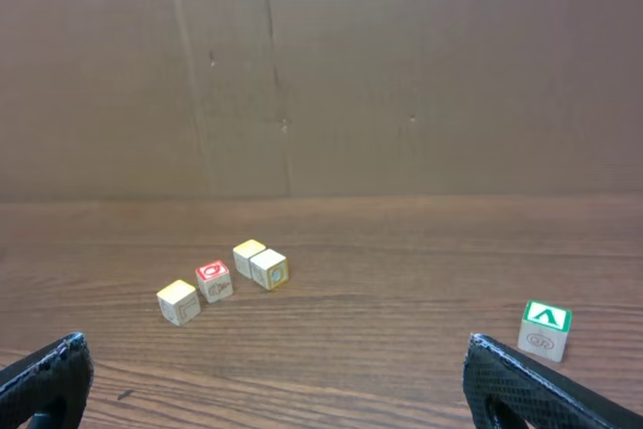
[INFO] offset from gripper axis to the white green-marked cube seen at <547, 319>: Right 20 centimetres, down 12 centimetres
